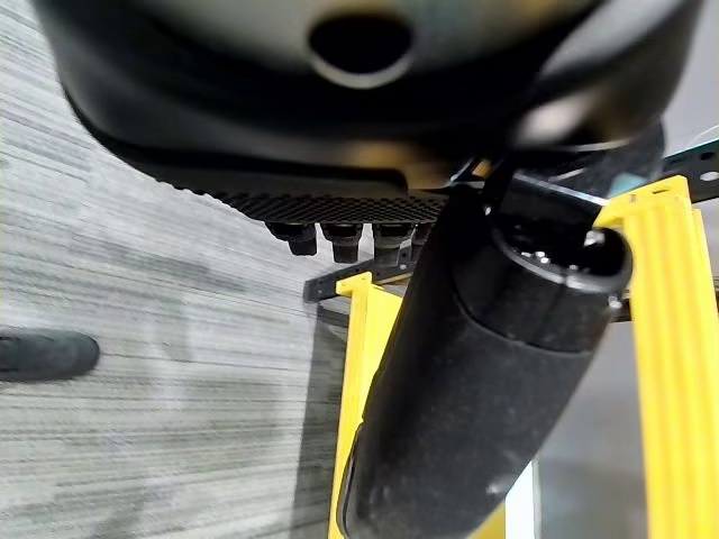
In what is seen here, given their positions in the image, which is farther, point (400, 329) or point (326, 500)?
point (326, 500)

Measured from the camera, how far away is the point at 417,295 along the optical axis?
0.217 ft

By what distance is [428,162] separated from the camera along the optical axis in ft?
0.197

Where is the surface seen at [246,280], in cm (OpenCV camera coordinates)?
(-23.7, -0.4, 62.5)

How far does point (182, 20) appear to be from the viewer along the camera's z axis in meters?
0.042

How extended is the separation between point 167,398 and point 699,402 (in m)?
0.644

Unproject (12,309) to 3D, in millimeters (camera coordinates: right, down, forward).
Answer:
(-467, 35, 432)

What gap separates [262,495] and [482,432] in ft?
2.255

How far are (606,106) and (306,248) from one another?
101 millimetres

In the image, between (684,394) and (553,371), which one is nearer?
(553,371)

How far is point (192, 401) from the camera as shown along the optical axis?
55.3 cm

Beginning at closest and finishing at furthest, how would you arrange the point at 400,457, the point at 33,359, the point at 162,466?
the point at 400,457
the point at 33,359
the point at 162,466

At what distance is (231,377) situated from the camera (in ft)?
1.950

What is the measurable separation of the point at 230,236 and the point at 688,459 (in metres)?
0.653

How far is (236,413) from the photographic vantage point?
59.4 cm

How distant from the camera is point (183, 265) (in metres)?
0.562

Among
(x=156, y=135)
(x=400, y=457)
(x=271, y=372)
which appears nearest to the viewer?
(x=156, y=135)

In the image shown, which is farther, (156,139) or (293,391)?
(293,391)

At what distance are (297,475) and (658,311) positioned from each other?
2.113ft

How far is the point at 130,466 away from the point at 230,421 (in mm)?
145

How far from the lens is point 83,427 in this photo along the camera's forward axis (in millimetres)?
467

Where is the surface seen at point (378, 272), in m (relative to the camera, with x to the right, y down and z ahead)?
(0.004, -0.018, 0.601)

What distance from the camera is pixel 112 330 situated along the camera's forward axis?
49.7 centimetres
